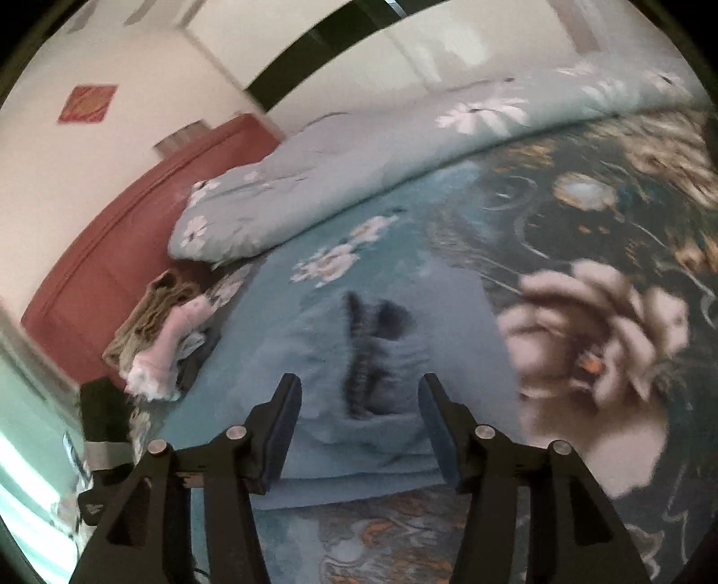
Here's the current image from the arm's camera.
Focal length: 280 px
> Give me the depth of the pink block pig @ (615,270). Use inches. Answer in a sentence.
No pink block pig in view, so I can't say.
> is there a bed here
Yes.
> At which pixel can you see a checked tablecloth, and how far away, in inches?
I don't see any checked tablecloth in this image.
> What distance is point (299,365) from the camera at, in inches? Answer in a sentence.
Along the camera's viewing axis, point (299,365) is 7.9 inches out.
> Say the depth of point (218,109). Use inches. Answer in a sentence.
From the viewpoint of this photo, point (218,109) is 52.1 inches away.
